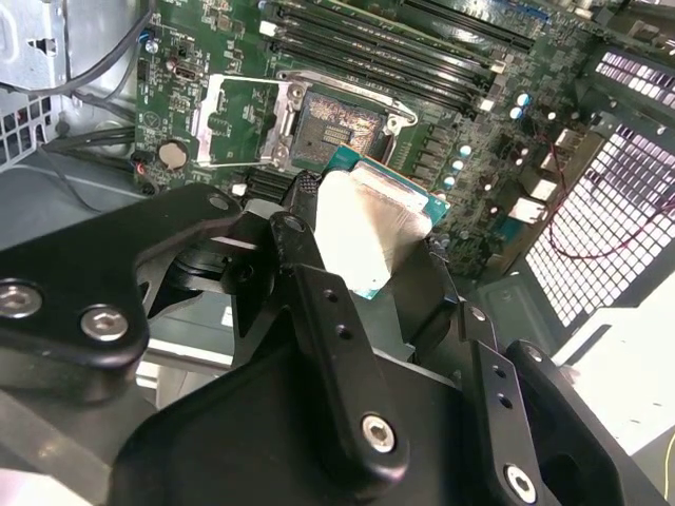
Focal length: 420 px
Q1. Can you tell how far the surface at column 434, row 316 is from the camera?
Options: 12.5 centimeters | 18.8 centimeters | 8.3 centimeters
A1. 12.5 centimeters

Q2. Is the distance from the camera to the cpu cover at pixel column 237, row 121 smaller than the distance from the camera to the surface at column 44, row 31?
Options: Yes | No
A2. No

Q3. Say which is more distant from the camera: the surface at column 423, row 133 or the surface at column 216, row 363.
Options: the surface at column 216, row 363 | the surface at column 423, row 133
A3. the surface at column 423, row 133

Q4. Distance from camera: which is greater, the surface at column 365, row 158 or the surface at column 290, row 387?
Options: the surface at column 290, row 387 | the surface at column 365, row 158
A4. the surface at column 365, row 158

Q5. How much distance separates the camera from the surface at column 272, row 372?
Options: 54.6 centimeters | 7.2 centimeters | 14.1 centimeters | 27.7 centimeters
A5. 7.2 centimeters

